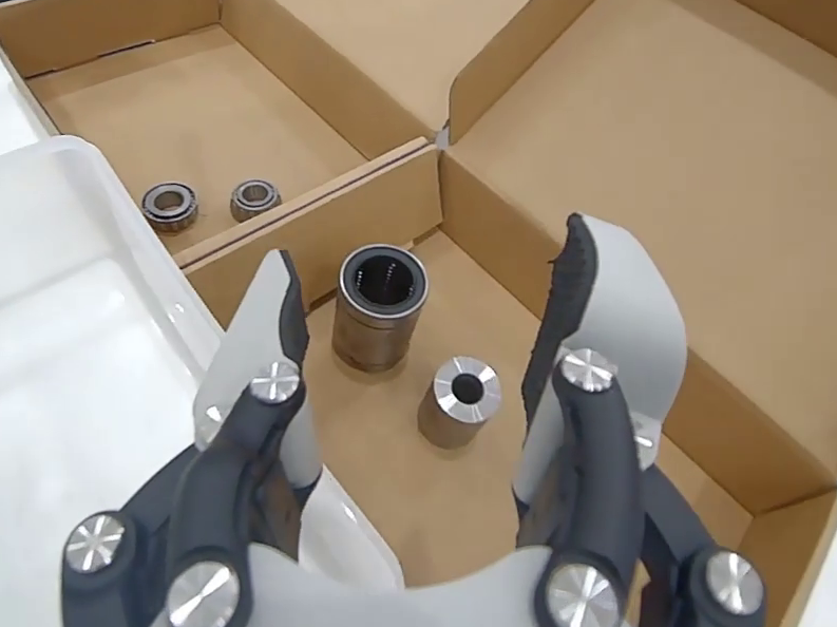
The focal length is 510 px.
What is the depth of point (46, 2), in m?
0.406
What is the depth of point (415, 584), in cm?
25.5
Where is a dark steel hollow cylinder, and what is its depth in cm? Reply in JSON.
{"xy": [380, 311], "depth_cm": 26.8}
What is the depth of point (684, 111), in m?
0.315
